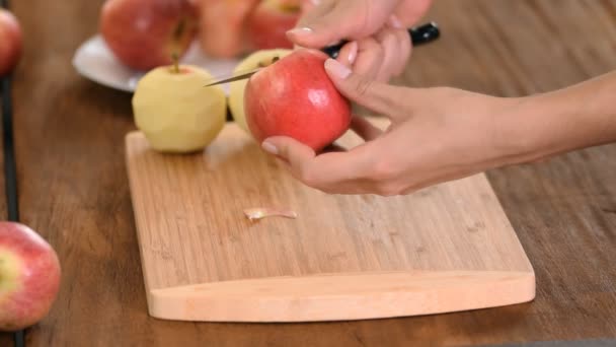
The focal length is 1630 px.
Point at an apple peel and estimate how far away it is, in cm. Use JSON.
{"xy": [268, 213], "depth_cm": 113.9}
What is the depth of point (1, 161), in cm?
125.0
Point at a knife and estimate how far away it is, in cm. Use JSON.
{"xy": [335, 49], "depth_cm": 116.1}
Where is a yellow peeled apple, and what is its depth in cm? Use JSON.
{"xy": [178, 109], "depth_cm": 119.7}
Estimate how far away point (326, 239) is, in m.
1.11
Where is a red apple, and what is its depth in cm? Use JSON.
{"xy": [297, 101], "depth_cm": 107.8}
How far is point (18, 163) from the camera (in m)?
1.24
